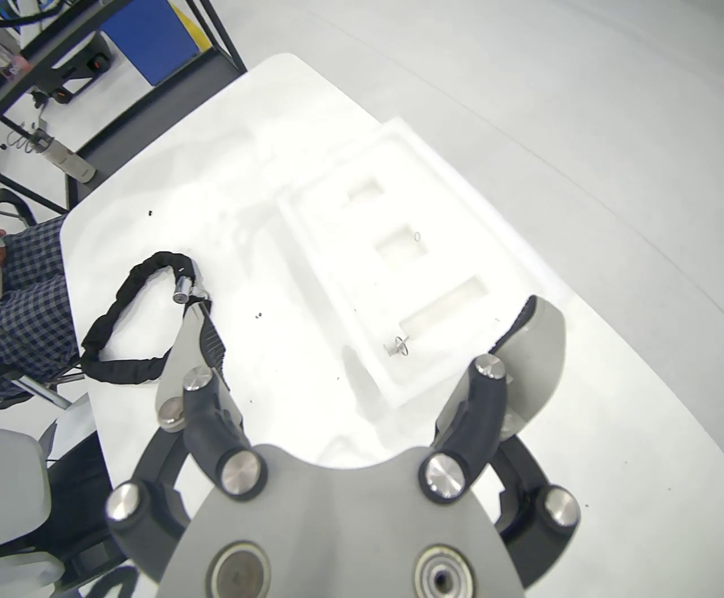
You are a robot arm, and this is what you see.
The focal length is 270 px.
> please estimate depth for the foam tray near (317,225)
Around 13.4 in.
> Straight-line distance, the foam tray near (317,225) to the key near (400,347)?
Estimated: 7.1 in.
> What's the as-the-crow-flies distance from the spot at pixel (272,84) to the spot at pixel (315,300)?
About 17.9 in.
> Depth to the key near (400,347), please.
Around 10.8 in.
